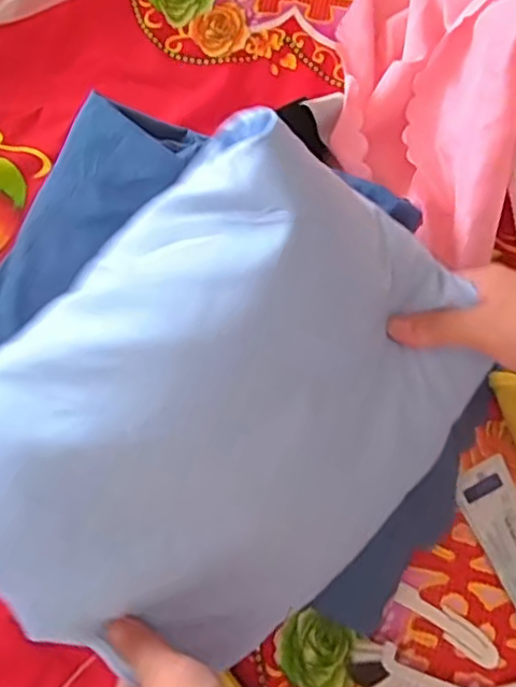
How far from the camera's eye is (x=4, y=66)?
62.3 cm

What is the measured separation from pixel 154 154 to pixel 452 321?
0.888ft

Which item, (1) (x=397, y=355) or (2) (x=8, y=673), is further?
(2) (x=8, y=673)

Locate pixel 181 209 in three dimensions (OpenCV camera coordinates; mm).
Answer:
(-43, -77, 371)

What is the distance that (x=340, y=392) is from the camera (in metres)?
0.414

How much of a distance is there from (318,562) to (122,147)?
1.118ft

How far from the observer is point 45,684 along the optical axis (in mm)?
569

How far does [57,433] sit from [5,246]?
0.285 m

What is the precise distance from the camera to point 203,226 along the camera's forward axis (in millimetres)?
364

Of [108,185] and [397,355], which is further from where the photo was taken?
[108,185]

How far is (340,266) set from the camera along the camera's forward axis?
392 mm

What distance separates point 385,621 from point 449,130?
1.329 feet

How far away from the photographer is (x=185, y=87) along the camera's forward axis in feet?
2.050

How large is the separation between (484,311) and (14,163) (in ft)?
1.470

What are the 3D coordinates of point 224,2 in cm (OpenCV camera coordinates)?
(-3.5, -34.5, 63.2)

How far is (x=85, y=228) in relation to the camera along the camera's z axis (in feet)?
1.720

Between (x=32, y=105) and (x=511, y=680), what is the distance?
640 millimetres

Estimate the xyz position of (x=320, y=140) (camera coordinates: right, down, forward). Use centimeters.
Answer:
(5.7, -18.4, 57.9)

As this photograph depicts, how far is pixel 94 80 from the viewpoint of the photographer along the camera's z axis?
0.628 m

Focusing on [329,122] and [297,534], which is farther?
[329,122]

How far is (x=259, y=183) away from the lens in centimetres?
34.7
